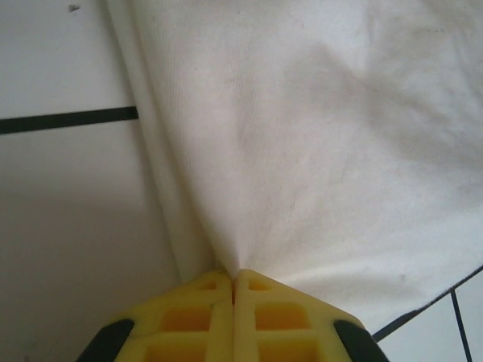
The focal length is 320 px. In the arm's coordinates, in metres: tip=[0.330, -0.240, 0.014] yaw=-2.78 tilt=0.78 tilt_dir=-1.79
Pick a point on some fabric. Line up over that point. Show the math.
Fabric: at (307, 121)
Where the gripper would land: (222, 284)
Gap right in the image: about 0.034 m
Gap up in the image: about 0.057 m
Image right, in the arm's axes = (cos(yaw), sin(yaw)) = (cos(-2.78), sin(-2.78)) = (-0.935, -0.354)
Image up, in the arm's axes = (-sin(yaw), cos(yaw)) = (0.354, -0.935)
Move = gap right * image right + gap up * image up = 0.034 * (-0.935, -0.354) + 0.057 * (0.354, -0.935) = (-0.012, -0.065) m
Goal = tip + move = (0.330, -0.240) + (-0.012, -0.065) = (0.318, -0.305) m
Distance to move = sqrt((-0.012)^2 + (-0.065)^2) = 0.066 m
Lined up already (within 0.02 m)? 0.066 >= 0.02, so no
